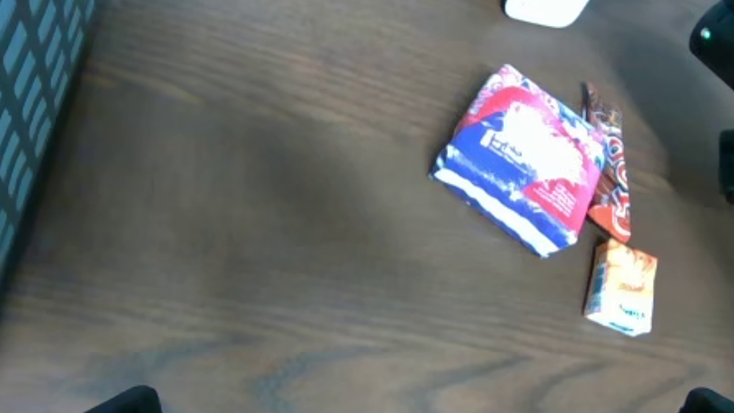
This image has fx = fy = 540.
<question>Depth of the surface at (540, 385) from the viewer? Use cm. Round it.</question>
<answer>Somewhere near 43 cm.</answer>
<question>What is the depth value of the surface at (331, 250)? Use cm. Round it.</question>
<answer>Approximately 42 cm.</answer>
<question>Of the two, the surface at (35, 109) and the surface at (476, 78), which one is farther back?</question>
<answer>I'd go with the surface at (476, 78).</answer>
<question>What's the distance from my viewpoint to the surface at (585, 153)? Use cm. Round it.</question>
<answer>I'd estimate 48 cm.</answer>
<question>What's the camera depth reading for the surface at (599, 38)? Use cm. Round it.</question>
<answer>Looks like 61 cm.</answer>
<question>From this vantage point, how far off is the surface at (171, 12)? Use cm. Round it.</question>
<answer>Approximately 46 cm.</answer>
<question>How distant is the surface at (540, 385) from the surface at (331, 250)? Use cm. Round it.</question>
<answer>I get 21 cm.</answer>
